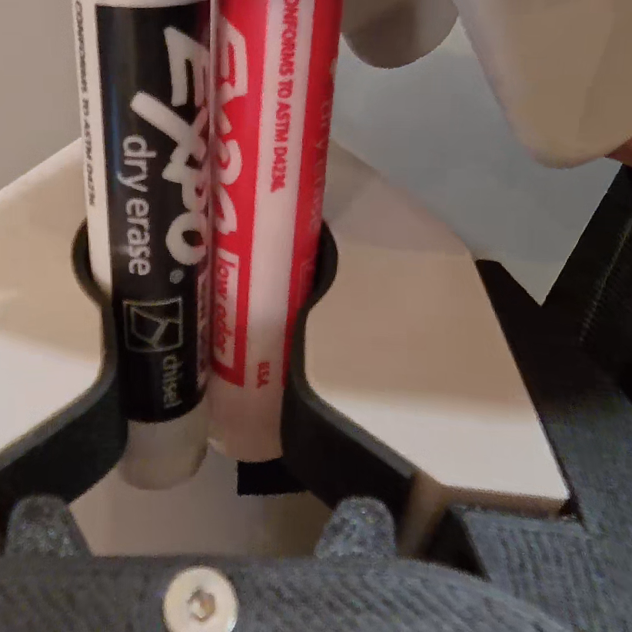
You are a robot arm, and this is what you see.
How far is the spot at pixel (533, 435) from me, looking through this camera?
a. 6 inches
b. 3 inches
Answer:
b
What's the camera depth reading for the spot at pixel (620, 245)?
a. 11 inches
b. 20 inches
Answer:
a
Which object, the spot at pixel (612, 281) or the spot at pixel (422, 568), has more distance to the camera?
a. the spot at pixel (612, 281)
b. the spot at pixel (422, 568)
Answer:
a
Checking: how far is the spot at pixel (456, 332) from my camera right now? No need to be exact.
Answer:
3 inches.
